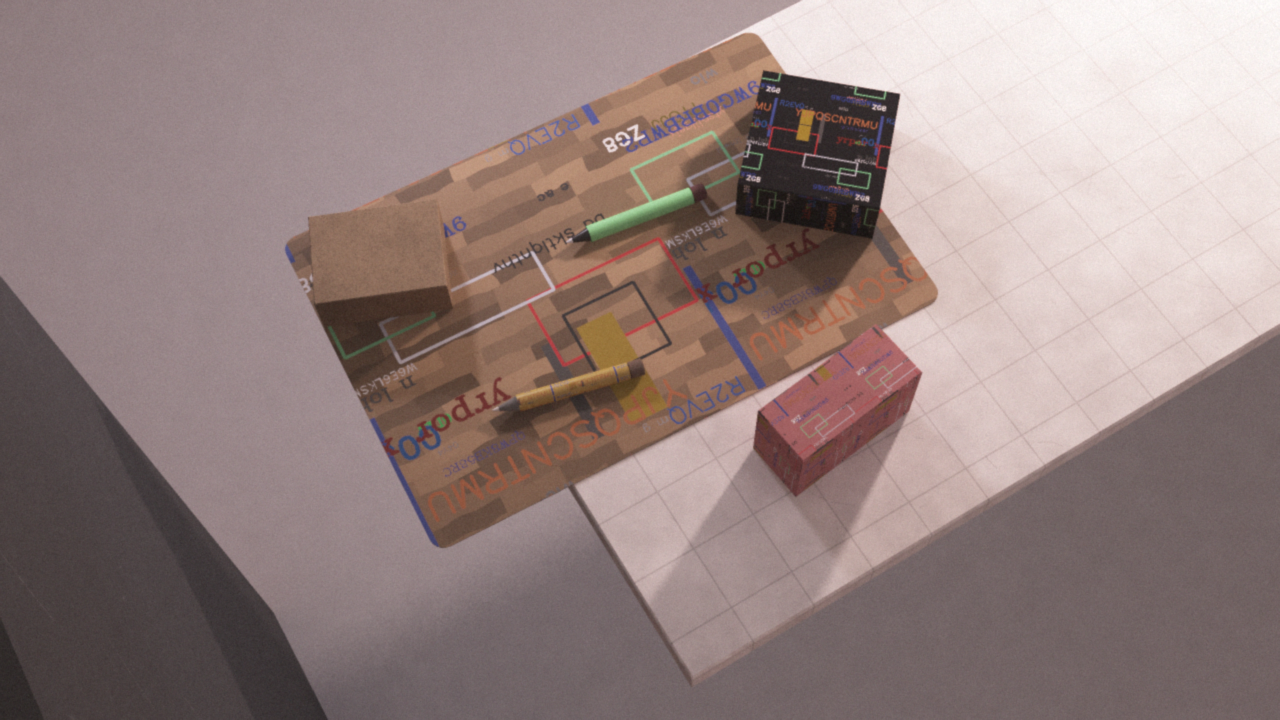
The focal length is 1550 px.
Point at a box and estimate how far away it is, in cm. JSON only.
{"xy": [379, 263], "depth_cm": 132.2}
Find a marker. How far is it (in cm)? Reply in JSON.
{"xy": [574, 386], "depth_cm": 130.1}
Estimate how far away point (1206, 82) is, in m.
1.441
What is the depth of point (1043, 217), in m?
1.382
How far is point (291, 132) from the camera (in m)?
2.361
